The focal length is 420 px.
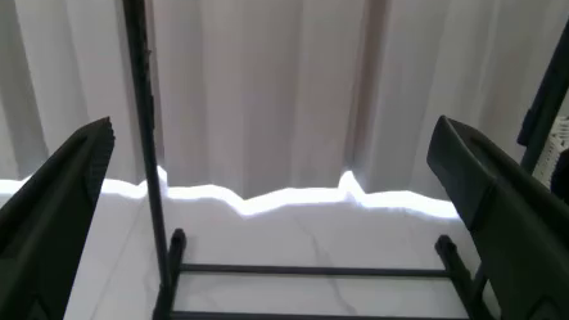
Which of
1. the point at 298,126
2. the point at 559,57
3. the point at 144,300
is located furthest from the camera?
the point at 298,126

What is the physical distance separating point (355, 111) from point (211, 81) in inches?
15.98

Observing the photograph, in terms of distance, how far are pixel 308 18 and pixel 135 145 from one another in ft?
1.989

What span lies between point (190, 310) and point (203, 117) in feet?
1.676

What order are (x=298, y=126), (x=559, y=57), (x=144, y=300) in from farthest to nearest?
(x=298, y=126) > (x=144, y=300) > (x=559, y=57)

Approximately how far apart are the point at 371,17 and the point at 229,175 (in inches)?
22.75

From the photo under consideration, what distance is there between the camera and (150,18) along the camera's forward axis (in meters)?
1.035

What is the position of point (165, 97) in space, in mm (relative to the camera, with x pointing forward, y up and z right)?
(1130, 176, -334)

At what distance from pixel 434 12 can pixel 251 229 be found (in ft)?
2.413

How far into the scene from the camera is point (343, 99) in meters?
1.144

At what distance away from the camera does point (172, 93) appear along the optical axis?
1.126 metres

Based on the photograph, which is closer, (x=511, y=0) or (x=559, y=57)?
(x=559, y=57)

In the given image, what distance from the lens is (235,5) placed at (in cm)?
100.4

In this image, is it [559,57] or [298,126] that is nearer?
[559,57]

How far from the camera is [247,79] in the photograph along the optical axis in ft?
3.569

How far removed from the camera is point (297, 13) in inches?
40.22

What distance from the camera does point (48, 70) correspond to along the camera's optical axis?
3.462 ft

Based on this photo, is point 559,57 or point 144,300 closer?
point 559,57

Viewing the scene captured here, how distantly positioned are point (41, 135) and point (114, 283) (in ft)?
1.722

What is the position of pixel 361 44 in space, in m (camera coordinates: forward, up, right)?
(1.086, 0.298, 0.195)

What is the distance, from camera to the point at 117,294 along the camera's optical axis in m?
0.970

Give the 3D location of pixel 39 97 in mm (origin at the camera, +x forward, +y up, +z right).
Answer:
(1085, 175, -683)

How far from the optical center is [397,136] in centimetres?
119.9
